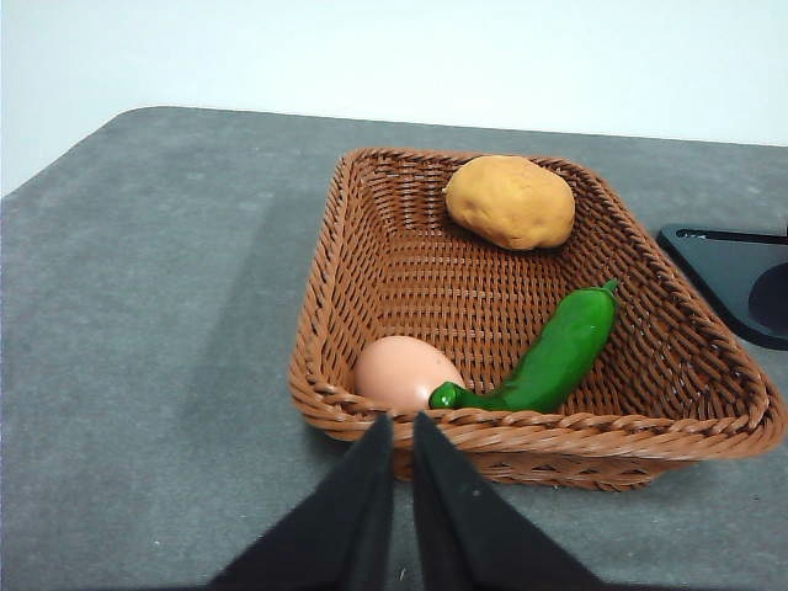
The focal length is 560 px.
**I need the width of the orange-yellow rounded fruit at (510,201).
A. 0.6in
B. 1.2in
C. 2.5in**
C.

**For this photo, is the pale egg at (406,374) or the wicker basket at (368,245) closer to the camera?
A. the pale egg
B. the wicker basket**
A.

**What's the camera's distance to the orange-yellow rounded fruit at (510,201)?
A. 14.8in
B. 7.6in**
A.

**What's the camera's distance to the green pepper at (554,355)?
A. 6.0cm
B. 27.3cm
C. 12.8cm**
B.

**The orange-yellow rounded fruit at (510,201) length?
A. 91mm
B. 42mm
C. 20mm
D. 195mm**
A.

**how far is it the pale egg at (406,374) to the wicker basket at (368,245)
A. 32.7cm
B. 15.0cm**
B.

